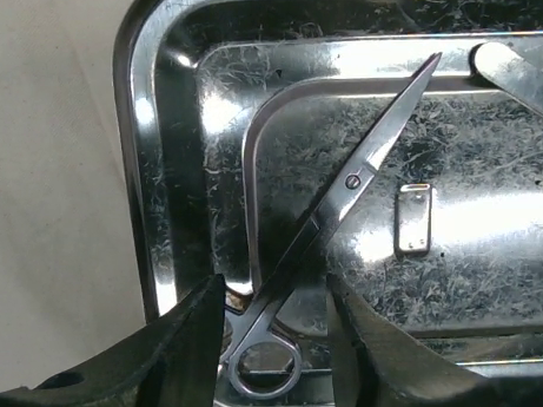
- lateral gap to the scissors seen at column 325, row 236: 16 millimeters to the right.
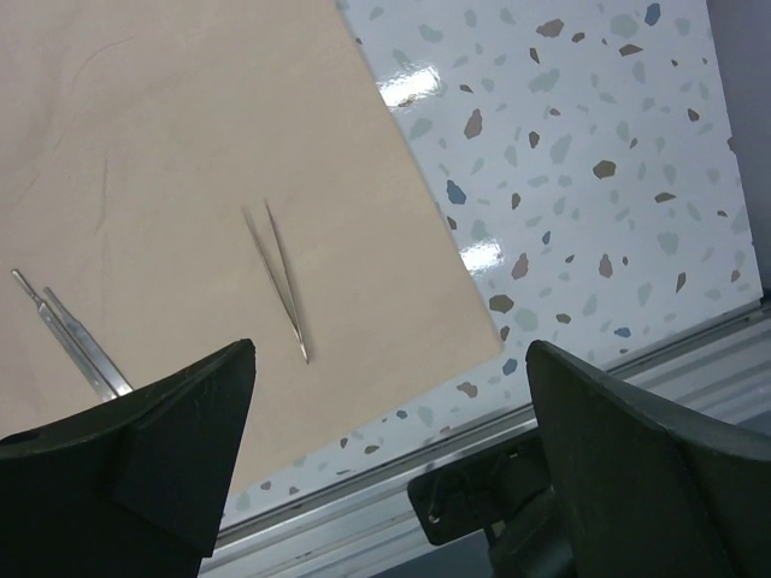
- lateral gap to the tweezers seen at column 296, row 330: 78 millimeters to the left.
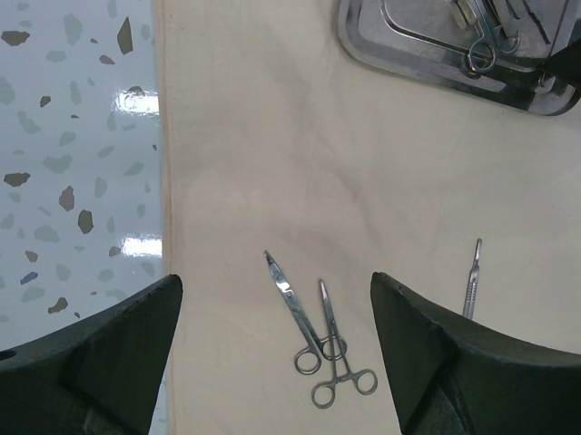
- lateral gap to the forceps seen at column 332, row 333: 45 millimeters to the right.
